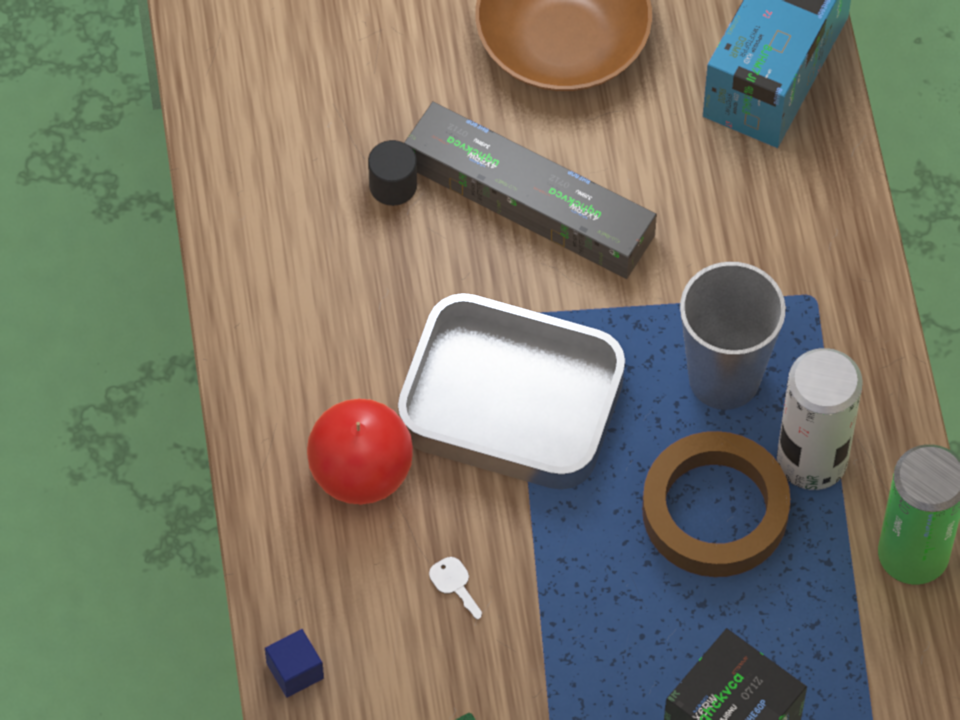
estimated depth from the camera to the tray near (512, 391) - 2.96 m
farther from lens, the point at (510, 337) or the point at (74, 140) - the point at (74, 140)
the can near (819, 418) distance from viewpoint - 2.82 m
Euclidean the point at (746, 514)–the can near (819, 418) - 0.13 m
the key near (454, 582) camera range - 2.89 m
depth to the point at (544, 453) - 2.94 m
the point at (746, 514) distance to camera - 2.92 m
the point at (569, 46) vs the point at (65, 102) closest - the point at (569, 46)
